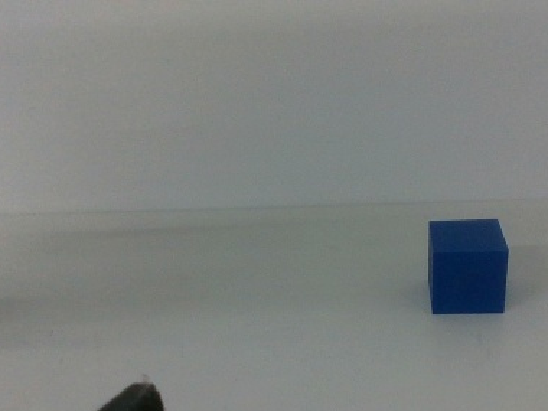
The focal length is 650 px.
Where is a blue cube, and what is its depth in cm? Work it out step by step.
Position in the image: (467, 247)
Endpoints: (468, 219), (468, 313)
Size in the image = 313 - 219 = 94 px
Actual size: about 6.7 cm
Depth = focal length * actual size / size in the image = 650 * 6.7 / 94 = 46.3 cm
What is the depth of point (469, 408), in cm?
37.1
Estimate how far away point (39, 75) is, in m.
0.60
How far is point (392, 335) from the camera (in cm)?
44.0
